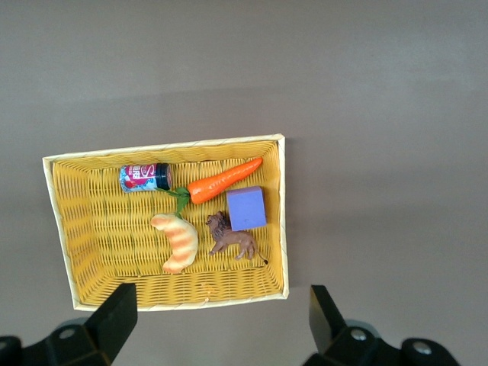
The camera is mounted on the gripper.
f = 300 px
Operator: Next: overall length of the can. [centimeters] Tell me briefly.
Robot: Best guess, 8.5 cm.
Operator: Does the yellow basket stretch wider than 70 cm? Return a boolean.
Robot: False
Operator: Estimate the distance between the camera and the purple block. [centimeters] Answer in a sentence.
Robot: It's 49.5 cm away.
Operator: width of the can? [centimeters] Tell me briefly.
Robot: Around 4.1 cm across.
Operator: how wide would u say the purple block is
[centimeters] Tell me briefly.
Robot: 6.0 cm
